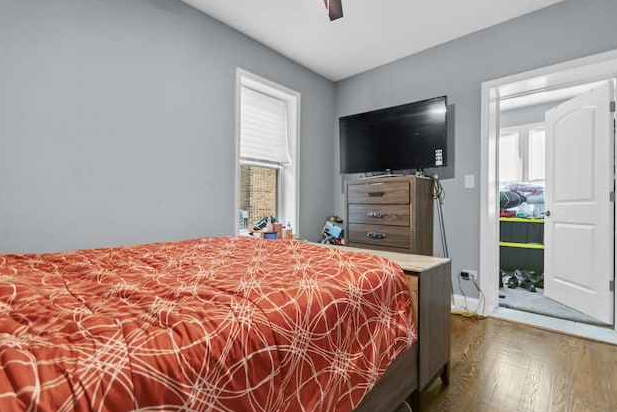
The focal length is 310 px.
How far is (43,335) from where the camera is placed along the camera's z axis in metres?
0.61

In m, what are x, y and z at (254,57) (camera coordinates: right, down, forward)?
(-0.52, -1.44, 2.97)

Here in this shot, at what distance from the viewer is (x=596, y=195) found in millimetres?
2543

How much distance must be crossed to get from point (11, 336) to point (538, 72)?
10.9 ft

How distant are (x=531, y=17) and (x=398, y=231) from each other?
206 cm

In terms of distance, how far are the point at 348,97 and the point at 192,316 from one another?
11.7 feet

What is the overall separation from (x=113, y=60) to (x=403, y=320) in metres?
2.37

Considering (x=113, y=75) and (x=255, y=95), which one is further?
(x=255, y=95)

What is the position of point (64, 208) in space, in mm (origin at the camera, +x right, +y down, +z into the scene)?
(-1486, 15, 1871)

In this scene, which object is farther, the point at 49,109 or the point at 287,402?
the point at 49,109

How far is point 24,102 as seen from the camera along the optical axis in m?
1.73

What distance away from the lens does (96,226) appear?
1995 mm

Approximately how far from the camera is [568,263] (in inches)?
111

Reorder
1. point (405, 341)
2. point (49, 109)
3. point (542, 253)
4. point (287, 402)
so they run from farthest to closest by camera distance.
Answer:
point (542, 253)
point (49, 109)
point (405, 341)
point (287, 402)

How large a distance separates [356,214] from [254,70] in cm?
173

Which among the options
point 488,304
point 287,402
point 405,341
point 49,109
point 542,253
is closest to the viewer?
point 287,402

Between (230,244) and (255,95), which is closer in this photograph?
(230,244)

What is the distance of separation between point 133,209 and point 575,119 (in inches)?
149

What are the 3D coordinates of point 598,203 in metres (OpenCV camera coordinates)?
(2.39, -0.02, 2.53)

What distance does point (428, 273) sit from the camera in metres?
1.37

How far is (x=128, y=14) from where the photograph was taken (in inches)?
83.8

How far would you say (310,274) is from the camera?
1.11 m

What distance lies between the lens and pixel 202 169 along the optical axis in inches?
101
